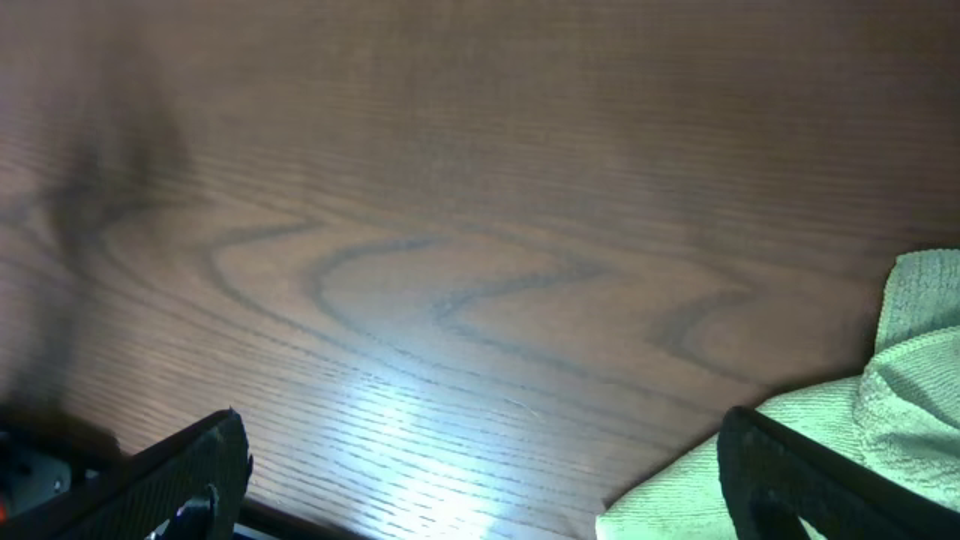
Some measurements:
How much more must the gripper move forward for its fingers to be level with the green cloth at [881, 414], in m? 0.111 metres
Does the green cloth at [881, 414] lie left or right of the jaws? Right
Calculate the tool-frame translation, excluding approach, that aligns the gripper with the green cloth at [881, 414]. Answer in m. 0.194 metres right, 0.089 metres down
